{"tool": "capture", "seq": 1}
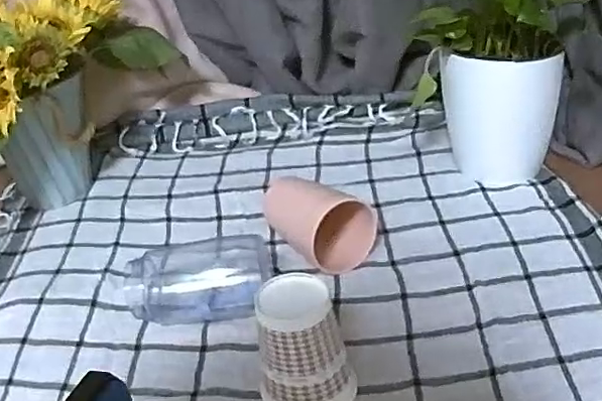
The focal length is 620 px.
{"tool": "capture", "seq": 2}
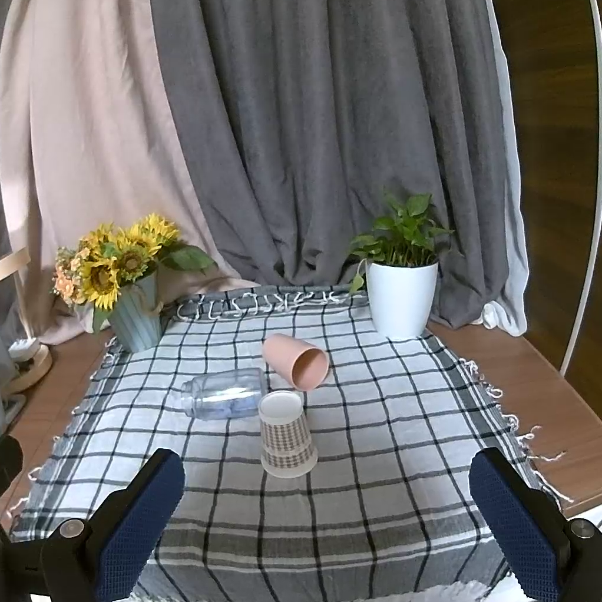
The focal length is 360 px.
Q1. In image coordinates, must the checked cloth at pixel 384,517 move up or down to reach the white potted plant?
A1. Up

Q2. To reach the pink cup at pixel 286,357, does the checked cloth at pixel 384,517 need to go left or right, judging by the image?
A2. Left

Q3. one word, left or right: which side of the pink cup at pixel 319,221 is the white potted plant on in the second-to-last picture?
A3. Right

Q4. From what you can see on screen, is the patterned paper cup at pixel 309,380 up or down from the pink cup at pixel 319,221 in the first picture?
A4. Down

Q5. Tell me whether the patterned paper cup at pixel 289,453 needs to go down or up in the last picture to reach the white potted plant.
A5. Up

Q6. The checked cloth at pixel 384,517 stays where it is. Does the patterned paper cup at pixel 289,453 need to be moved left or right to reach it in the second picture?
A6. Right

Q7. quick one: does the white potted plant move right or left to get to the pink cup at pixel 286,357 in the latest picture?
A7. Left

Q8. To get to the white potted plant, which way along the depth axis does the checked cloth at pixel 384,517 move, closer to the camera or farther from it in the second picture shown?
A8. Farther

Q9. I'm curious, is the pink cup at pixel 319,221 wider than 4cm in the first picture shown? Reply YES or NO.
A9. YES

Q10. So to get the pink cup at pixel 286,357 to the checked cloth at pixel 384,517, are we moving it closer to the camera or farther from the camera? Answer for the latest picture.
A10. Closer

